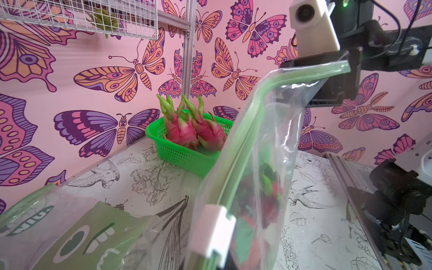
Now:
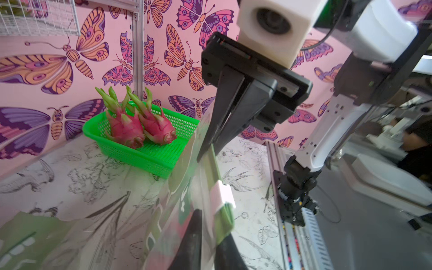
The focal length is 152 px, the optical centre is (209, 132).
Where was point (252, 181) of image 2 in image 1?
[323, 198]
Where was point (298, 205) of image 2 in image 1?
[399, 232]
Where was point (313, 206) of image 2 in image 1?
[422, 239]
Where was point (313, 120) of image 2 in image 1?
[395, 127]
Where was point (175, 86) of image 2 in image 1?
[221, 96]
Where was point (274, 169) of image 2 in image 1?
[347, 185]
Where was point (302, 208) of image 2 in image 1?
[407, 239]
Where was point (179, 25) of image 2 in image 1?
[227, 38]
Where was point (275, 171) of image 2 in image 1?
[349, 188]
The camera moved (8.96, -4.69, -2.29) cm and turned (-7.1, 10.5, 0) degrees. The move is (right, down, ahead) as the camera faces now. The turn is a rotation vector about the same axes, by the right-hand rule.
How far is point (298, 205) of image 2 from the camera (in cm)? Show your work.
In image 1: (399, 232)
Lens distortion: small, but non-square pixels can throw off triangulation
Estimated depth ≈ 48.4 cm
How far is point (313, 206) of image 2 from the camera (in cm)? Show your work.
In image 1: (422, 239)
Lens distortion: small, but non-square pixels can throw off triangulation
Estimated depth ≈ 51.0 cm
